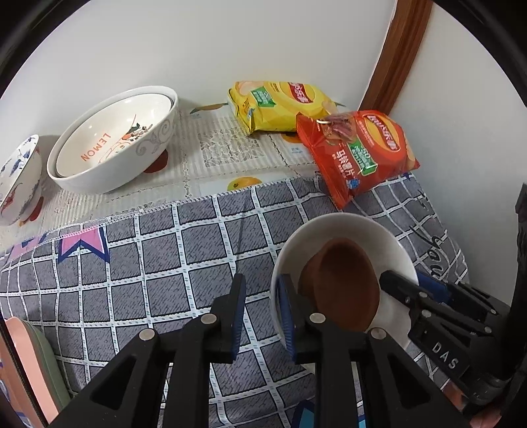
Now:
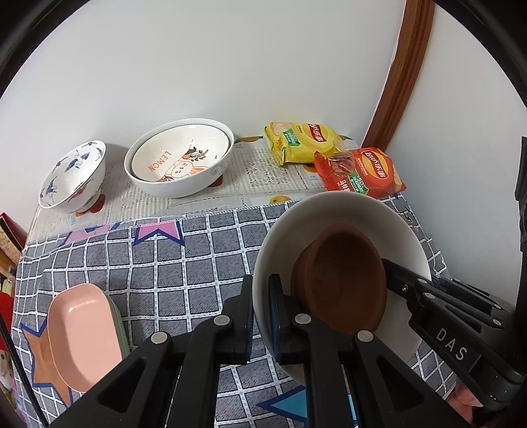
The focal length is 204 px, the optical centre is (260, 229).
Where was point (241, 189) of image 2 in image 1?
[190, 171]
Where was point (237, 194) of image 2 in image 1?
[184, 179]
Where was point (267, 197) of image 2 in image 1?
[226, 181]
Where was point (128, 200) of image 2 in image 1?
[61, 201]
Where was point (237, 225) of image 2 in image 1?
[177, 227]
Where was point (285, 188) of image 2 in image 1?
[253, 166]
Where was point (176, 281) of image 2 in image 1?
[102, 314]
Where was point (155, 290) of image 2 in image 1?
[81, 326]
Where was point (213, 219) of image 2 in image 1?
[145, 220]
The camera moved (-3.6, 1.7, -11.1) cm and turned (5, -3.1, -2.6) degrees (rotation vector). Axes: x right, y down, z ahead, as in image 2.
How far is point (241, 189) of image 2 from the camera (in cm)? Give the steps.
Same point in image 1: (190, 171)
Lens distortion: too large to triangulate
Depth by eye ≈ 34.7 cm
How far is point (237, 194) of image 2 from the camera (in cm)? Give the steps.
Same point in image 1: (184, 179)
Lens distortion: too large to triangulate
Depth by eye ≈ 33.8 cm
